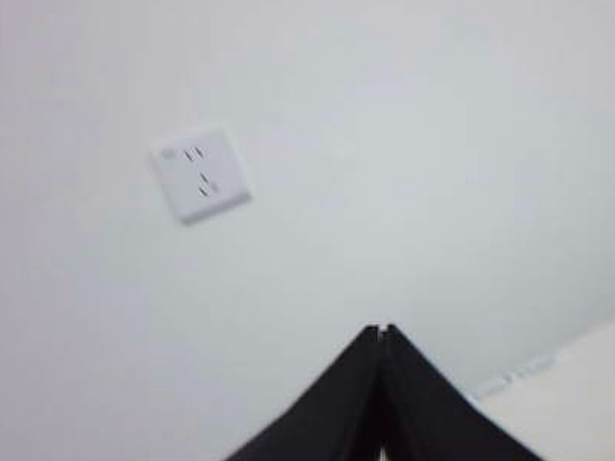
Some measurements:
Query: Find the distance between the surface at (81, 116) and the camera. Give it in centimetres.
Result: From the lens, the surface at (81, 116) is about 79.9 centimeters away.
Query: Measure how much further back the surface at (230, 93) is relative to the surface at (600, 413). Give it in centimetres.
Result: From the camera, the surface at (230, 93) is more distant than the surface at (600, 413) by 22.5 centimeters.
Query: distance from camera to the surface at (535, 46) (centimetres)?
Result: Measured from the camera, the surface at (535, 46) is 87.1 centimeters away.
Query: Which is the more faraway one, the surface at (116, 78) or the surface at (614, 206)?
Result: Of the surface at (116, 78) and the surface at (614, 206), the one with the larger depth is the surface at (614, 206).
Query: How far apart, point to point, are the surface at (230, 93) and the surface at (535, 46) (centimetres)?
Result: Measured point to point, the surface at (230, 93) and the surface at (535, 46) are 39.7 centimeters apart.
